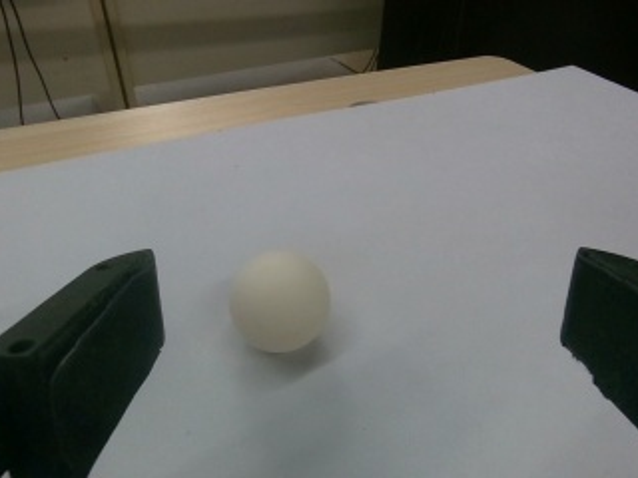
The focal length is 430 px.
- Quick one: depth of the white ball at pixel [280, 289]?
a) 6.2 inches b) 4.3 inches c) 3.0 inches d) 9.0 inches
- a) 6.2 inches
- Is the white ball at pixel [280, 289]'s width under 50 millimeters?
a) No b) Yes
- b) Yes
